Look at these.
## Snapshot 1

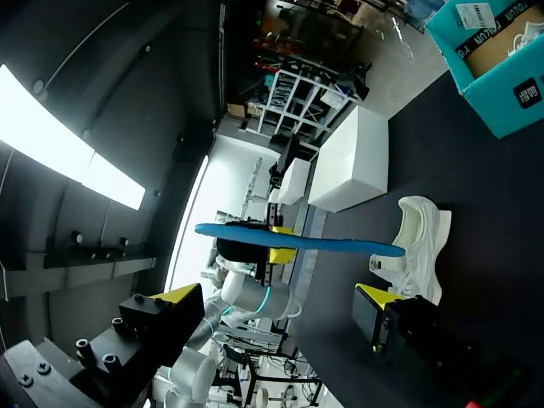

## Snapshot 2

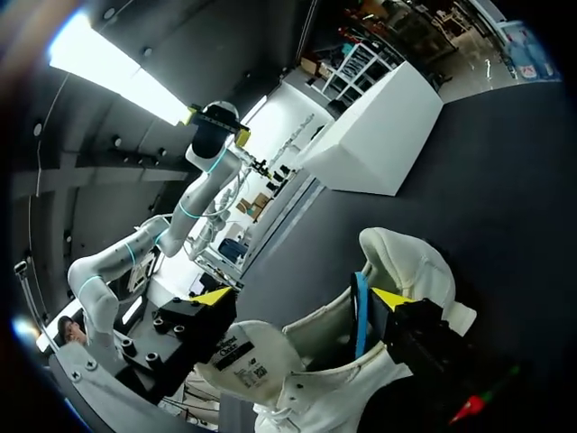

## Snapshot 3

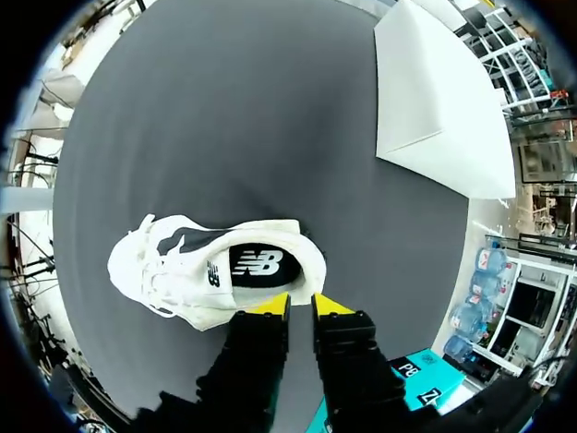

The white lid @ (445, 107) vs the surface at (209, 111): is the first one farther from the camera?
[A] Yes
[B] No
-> B
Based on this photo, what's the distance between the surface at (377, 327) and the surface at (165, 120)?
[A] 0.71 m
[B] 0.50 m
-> B
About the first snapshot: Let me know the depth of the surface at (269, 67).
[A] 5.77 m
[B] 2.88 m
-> B
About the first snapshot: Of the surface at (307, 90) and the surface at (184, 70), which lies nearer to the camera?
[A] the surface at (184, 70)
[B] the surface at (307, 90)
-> A
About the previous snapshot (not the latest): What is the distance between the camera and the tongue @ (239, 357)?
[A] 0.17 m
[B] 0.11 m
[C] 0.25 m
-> B
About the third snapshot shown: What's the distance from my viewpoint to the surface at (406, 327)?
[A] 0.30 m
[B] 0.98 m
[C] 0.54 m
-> A
